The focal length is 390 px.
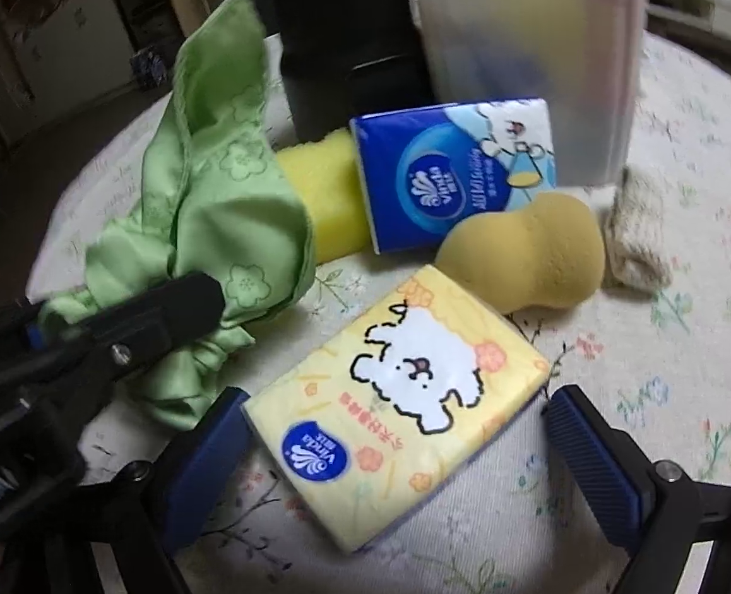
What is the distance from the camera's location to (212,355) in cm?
10.6

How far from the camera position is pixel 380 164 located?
12.4 cm

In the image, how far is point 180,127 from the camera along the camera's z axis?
0.094 metres

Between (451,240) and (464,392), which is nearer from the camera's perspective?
(464,392)

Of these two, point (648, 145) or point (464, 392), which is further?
point (648, 145)

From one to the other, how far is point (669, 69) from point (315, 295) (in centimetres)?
37.1

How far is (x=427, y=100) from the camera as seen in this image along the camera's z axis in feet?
0.554

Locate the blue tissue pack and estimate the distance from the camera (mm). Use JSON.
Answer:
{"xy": [457, 171], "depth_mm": 125}

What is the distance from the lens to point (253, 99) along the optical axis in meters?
0.104

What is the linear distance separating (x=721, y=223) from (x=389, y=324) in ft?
0.574

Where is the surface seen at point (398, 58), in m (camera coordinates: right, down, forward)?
(0.013, -0.108, 0.152)

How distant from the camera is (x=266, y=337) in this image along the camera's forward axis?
143 mm

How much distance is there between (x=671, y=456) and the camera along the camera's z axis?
0.086 m

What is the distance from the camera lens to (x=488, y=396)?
9.1 centimetres

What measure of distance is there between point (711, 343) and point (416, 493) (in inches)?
4.78

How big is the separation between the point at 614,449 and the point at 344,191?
126mm

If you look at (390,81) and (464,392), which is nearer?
(464,392)

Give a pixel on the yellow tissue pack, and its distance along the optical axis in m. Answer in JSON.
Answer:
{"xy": [398, 404], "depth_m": 0.093}

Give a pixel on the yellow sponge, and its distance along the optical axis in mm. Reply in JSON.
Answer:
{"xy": [329, 196], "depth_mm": 147}

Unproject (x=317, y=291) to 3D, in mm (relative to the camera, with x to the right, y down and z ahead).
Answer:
(-19, -2, 151)
